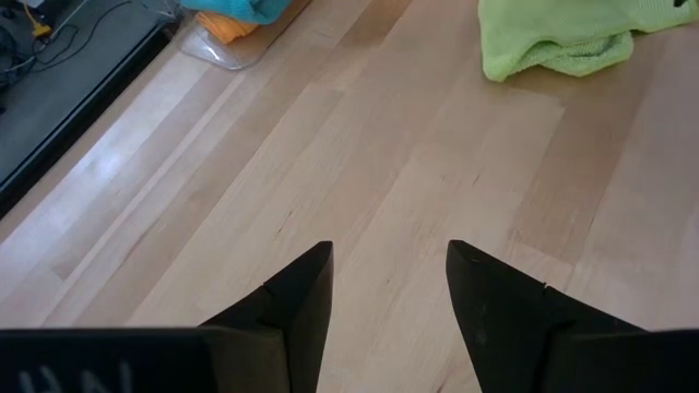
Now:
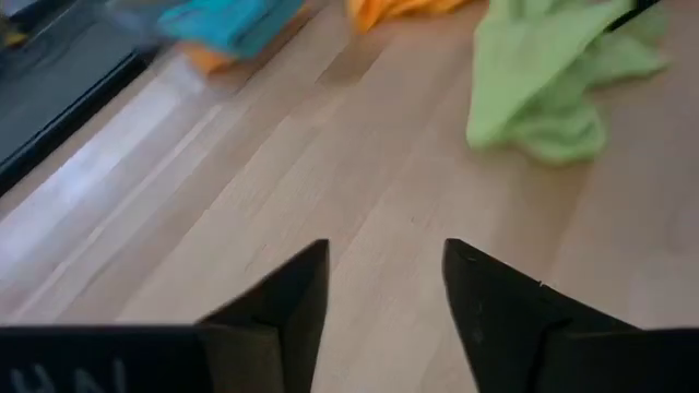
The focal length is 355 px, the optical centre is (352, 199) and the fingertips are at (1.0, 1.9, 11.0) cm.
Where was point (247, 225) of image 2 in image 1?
[272, 196]
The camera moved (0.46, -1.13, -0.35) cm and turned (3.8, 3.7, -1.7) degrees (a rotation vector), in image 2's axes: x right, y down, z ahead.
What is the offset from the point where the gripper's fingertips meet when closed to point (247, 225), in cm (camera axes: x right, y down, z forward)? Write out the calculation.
In image 1: (272, 196)
Lens distortion: small
Corrected for the turn = (272, 196) rotated by (-3.8, -3.7, 1.7) degrees = (247, 217)
Disparity in y = 217 - 225 = -8 px, too small to triangulate
Estimated depth ~ 31.5 cm
Right of the camera = (x - centre x) * depth / focal length = (247 - 352) * 31.5 / 355 = -9.3 cm
Down from the camera = (y - centre y) * depth / focal length = (225 - 199) * 31.5 / 355 = 2.3 cm
Offset = (right, down, depth) - fingertips = (-9.3, 2.3, 31.5) - (1.0, 1.9, 11.0) = (-10.3, 0.4, 20.5) cm
Would closing now pinch that exact spot? no
